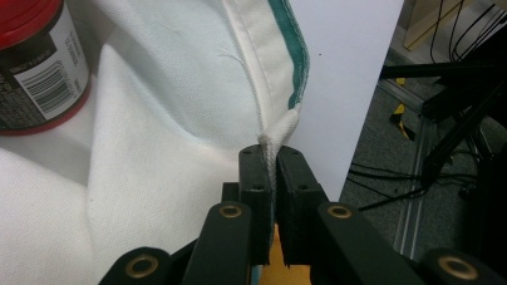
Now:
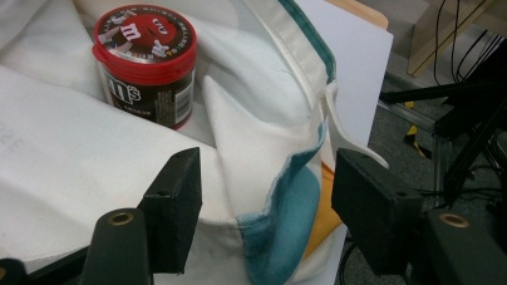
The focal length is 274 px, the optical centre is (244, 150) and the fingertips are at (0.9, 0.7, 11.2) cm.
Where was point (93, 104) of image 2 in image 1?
out of view
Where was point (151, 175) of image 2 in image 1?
out of view
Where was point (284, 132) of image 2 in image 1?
[217, 155]
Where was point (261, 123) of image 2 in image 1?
[186, 136]
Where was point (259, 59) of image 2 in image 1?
[195, 30]
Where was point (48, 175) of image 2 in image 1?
out of view
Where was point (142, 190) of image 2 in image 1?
out of view
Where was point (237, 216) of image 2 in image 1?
out of view
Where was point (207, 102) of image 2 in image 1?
[97, 93]
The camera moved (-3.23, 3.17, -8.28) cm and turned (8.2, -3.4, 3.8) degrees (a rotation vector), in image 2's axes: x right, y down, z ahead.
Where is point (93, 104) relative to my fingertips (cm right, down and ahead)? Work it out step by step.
Match in image 1: out of view, so can't triangulate
Depth by eye ≈ 17.0 cm
Right of the camera = (x − centre x) × depth / focal length = (93 − 244) × 17.0 / 274 = -9.4 cm
Down from the camera = (y − centre y) × depth / focal length = (104 − 150) × 17.0 / 274 = -2.9 cm
From the fingertips = (right, down, depth) − fingertips = (-9.4, -2.9, 17.0) − (0.9, 0.7, 11.2) = (-10.3, -3.6, 5.8) cm
Would the fingertips close on that exact spot? no
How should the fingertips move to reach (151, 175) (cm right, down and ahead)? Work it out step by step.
Match in image 1: out of view, so can't triangulate
Depth by eye ≈ 16.1 cm
Right of the camera = (x − centre x) × depth / focal length = (151 − 244) × 16.1 / 274 = -5.5 cm
Down from the camera = (y − centre y) × depth / focal length = (175 − 150) × 16.1 / 274 = 1.5 cm
From the fingertips = (right, down, depth) − fingertips = (-5.5, 1.5, 16.1) − (0.9, 0.7, 11.2) = (-6.4, 0.8, 4.9) cm
Would the fingertips close on that exact spot? no
